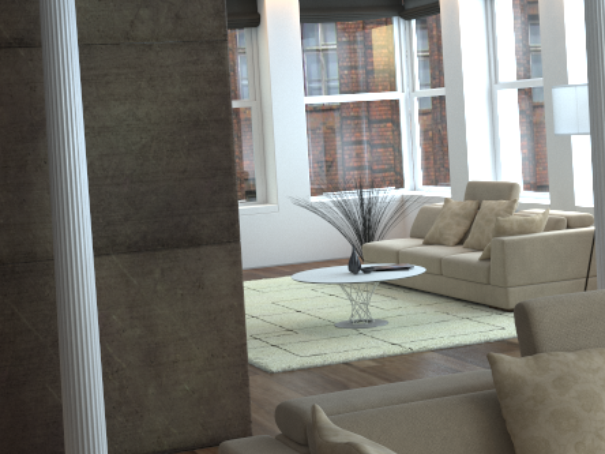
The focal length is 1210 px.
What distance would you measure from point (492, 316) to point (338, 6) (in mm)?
5732

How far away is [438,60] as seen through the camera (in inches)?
538

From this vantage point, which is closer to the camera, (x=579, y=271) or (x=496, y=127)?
(x=579, y=271)

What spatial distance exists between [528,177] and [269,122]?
301cm

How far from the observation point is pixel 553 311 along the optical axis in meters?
4.01

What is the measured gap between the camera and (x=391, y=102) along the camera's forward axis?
46.7 feet

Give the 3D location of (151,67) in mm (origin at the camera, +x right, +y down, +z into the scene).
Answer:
(-732, -774, 5825)

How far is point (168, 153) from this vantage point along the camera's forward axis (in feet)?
19.3

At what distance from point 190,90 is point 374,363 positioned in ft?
8.79

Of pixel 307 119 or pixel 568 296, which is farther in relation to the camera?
pixel 307 119

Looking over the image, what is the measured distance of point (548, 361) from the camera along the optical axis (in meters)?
3.83

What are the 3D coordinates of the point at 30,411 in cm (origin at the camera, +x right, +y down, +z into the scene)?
(-127, 86, 570)

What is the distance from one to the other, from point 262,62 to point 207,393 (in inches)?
311

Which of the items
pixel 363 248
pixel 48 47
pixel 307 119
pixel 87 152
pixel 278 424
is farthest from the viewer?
pixel 307 119

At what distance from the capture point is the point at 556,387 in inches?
148

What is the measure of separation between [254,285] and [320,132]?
2777mm

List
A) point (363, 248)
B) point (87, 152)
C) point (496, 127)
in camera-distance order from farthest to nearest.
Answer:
point (496, 127)
point (363, 248)
point (87, 152)

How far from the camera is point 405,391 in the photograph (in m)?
3.90

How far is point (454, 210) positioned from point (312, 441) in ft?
24.4

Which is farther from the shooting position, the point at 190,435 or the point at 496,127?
the point at 496,127

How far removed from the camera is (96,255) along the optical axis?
5778mm

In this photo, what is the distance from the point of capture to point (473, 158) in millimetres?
12566

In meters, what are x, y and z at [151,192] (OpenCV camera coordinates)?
(-0.73, -0.17, 5.86)
